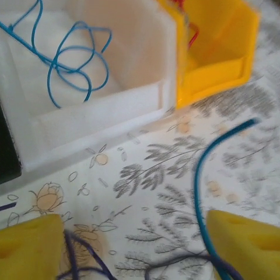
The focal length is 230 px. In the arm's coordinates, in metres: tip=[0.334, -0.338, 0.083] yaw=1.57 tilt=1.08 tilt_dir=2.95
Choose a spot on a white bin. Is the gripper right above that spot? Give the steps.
White bin: at (132, 111)
Where the gripper would land: (99, 248)
Error right in the picture ≈ 0.009 m
Error up in the picture ≈ 0.082 m
Picture right, in the arm's axes = (cos(yaw), sin(yaw)) = (cos(1.57), sin(1.57)) = (0.001, 1.000)
Picture up, in the arm's axes = (-sin(yaw), cos(yaw)) = (-1.000, 0.001)
Move = error right · picture right + error up · picture up = 0.009 · (0.001, 1.000) + 0.082 · (-1.000, 0.001) = (-0.082, 0.009) m
Goal = tip + move = (0.334, -0.338) + (-0.082, 0.009) = (0.252, -0.329) m
Distance to move = √((-0.082)² + 0.009²) = 0.082 m
Lined up (within 0.02 m)? 0.082 ≥ 0.02, so no
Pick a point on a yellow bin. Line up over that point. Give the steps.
Yellow bin: at (220, 53)
Where the gripper would land: (99, 248)
Error right in the picture ≈ 0.115 m
Error up in the picture ≈ 0.197 m
Picture right, in the arm's axes = (cos(yaw), sin(yaw)) = (cos(1.57), sin(1.57)) = (0.001, 1.000)
Picture up, in the arm's axes = (-sin(yaw), cos(yaw)) = (-1.000, 0.001)
Move = error right · picture right + error up · picture up = 0.115 · (0.001, 1.000) + 0.197 · (-1.000, 0.001) = (-0.197, 0.115) m
Goal = tip + move = (0.334, -0.338) + (-0.197, 0.115) = (0.137, -0.223) m
Distance to move = √((-0.197)² + 0.115²) = 0.228 m
Lined up to begin with (within 0.02 m)? 0.228 ≥ 0.02, so no
